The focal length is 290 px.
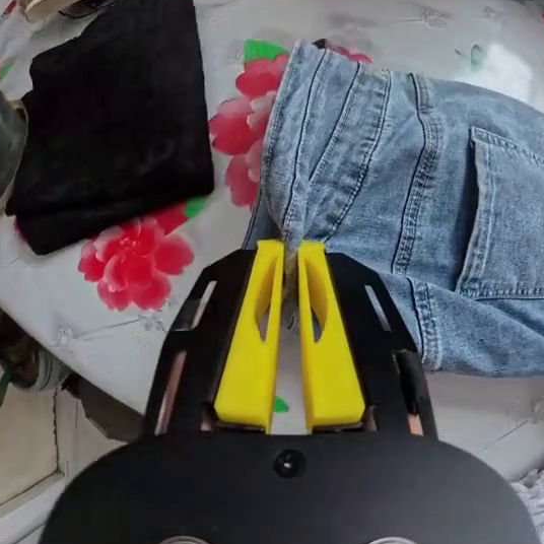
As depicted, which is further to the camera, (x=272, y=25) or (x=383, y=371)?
(x=272, y=25)

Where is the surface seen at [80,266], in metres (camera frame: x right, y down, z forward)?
(-0.193, -0.001, 0.254)

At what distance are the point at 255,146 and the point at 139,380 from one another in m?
0.24

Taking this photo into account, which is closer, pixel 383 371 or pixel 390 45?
pixel 383 371

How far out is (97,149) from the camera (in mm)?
233

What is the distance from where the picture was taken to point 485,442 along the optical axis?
0.20 m

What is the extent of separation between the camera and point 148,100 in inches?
8.54

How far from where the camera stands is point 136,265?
24.8 cm

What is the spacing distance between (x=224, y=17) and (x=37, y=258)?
13.91 inches

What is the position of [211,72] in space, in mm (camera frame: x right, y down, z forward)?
(-67, -204, 249)

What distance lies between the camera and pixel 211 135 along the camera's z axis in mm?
246

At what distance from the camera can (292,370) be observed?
21.7 cm

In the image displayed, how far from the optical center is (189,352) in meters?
0.08

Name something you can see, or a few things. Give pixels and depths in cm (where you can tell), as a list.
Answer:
- flowered worktop (413, 20): 22.4 cm
- jeans (476, 204)
- folded black cloth (121, 121): 22.5 cm

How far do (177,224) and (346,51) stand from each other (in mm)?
243

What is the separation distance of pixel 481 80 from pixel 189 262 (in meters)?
0.36

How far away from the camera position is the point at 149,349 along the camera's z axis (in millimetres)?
240
